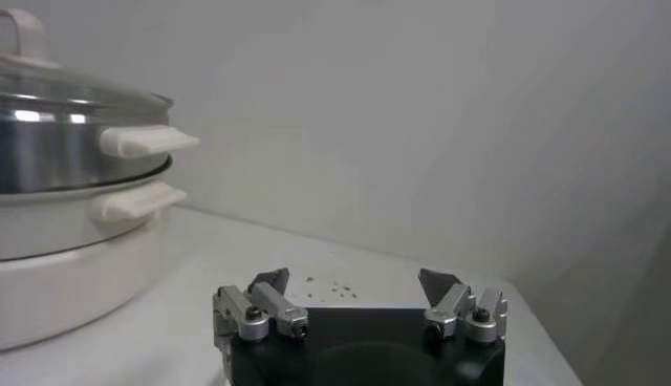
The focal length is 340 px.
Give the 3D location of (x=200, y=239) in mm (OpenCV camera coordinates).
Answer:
(-227, 74, 561)

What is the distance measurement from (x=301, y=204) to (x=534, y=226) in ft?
1.341

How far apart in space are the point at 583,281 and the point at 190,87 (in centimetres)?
77.8

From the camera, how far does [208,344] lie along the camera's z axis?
350 mm

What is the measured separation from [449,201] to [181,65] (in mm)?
534

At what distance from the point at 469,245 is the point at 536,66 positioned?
308mm

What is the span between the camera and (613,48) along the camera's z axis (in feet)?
1.630

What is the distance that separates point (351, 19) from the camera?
0.549 m

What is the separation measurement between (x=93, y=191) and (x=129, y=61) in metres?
0.445

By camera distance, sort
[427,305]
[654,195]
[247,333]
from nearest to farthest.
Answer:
[247,333], [427,305], [654,195]

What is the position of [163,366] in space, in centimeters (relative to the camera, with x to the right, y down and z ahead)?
(-16.2, 15.8, 31.3)

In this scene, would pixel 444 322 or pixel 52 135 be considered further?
pixel 52 135

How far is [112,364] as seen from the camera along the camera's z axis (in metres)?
0.306

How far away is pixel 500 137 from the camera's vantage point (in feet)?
1.821

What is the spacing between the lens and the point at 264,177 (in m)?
0.641

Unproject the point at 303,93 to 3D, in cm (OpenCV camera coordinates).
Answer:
(-6.2, -17.3, 59.2)

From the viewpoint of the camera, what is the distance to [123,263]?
35.4cm

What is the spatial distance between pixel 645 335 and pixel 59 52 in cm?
117.5

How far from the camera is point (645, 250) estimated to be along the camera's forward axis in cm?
56.1

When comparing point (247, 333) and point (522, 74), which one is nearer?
point (247, 333)

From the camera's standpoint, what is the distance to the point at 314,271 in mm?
532

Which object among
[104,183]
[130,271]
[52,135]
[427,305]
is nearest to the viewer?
[52,135]

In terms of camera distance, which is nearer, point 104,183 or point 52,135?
point 52,135
